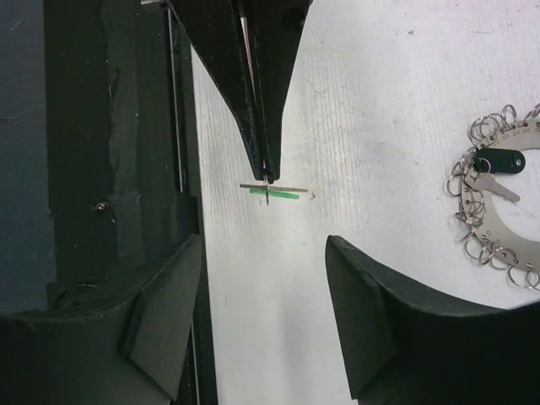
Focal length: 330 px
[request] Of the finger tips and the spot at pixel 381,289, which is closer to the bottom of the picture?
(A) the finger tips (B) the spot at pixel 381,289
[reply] B
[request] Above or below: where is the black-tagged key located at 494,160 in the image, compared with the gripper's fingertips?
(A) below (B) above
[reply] B
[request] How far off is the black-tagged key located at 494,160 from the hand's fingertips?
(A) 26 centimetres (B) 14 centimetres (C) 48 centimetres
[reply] A
